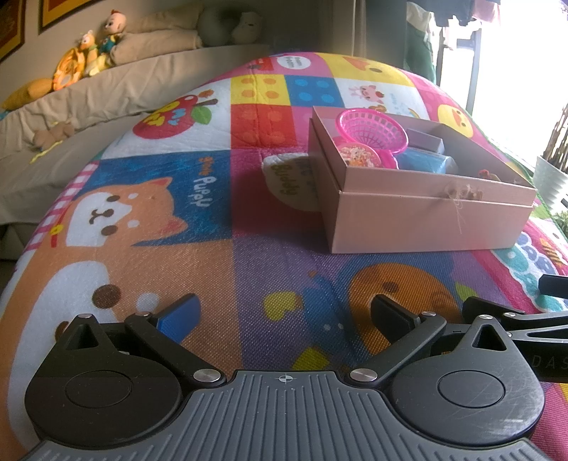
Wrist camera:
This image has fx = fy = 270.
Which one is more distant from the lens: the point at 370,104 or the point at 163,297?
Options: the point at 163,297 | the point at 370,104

the point at 370,104

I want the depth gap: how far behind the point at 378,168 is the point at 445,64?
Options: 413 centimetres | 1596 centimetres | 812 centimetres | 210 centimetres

210 centimetres

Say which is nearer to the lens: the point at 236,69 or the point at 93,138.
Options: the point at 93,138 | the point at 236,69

the point at 236,69

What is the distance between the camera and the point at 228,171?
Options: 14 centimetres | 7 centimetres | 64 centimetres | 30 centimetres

30 centimetres

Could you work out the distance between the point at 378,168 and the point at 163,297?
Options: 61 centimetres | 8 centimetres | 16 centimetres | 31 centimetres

16 centimetres

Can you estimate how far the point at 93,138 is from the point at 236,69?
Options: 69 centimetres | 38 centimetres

69 centimetres

